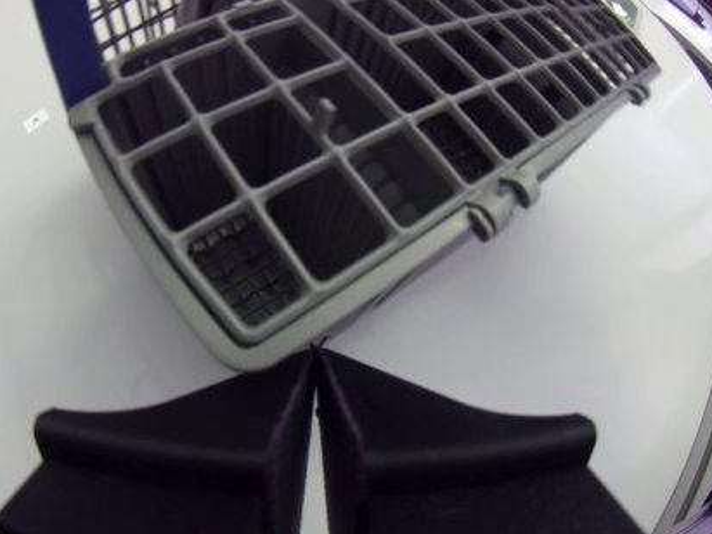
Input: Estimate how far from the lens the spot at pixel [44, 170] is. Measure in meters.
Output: 0.172 m
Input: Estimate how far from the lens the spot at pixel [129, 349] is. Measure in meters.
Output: 0.155 m
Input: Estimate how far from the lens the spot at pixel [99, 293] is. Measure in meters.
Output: 0.160 m
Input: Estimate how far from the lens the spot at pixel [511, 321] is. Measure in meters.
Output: 0.200 m
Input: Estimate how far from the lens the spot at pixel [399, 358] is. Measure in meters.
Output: 0.181 m
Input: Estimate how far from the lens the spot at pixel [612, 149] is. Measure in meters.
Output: 0.278 m
